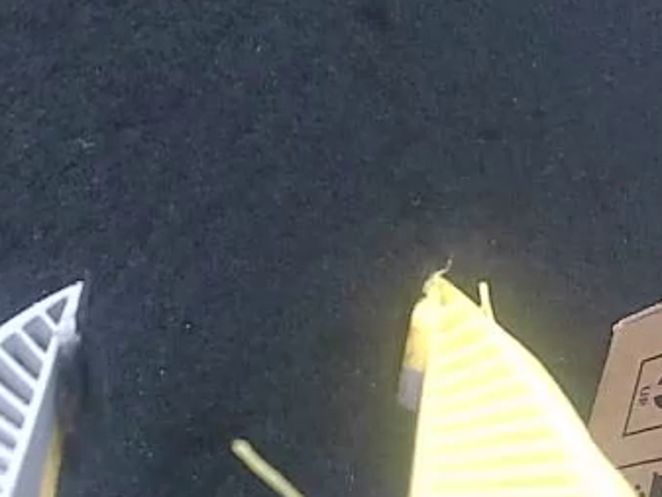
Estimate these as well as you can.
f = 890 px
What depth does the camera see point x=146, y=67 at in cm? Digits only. 23.8
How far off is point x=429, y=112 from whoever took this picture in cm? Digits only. 27.5
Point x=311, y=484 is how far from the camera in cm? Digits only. 21.7
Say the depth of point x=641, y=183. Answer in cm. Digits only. 30.2
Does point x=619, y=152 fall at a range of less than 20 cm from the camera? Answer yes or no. no
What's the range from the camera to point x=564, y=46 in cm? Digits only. 31.1
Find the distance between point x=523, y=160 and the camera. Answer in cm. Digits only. 28.4
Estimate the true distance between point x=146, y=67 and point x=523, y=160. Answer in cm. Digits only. 12.0
